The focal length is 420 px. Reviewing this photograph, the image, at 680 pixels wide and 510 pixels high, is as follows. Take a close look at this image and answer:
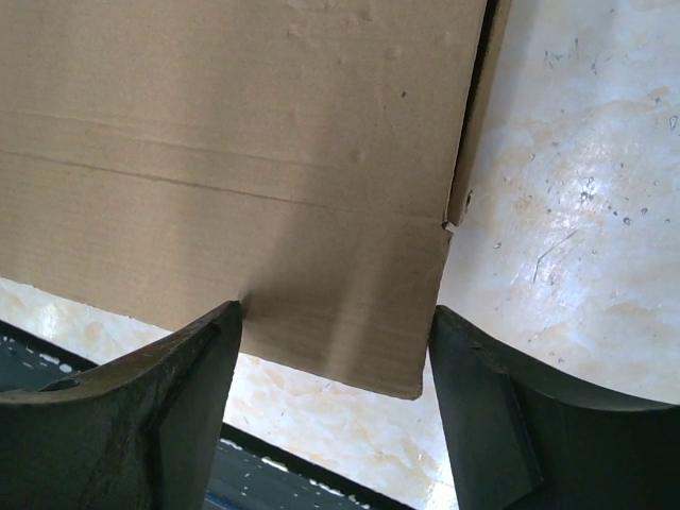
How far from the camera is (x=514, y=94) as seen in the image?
179mm

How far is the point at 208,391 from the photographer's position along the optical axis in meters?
0.111

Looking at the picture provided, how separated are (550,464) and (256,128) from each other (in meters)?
0.123

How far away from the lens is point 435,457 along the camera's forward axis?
0.830ft

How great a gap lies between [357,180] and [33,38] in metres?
0.145

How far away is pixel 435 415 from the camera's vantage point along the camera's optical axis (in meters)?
0.244

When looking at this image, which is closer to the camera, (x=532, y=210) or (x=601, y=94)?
(x=601, y=94)

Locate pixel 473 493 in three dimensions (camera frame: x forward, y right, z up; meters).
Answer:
(0.097, 0.031, -0.055)

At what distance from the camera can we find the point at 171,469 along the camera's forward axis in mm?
87

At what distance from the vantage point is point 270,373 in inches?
10.68

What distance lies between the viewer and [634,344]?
197mm

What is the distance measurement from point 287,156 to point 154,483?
0.098m

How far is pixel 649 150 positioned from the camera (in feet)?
0.559

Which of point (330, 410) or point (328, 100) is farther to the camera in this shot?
point (330, 410)

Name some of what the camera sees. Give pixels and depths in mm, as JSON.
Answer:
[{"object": "box", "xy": [234, 159], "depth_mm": 143}]

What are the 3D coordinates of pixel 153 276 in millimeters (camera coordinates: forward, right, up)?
(160, -72, -7)

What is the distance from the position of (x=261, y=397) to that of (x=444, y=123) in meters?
0.223
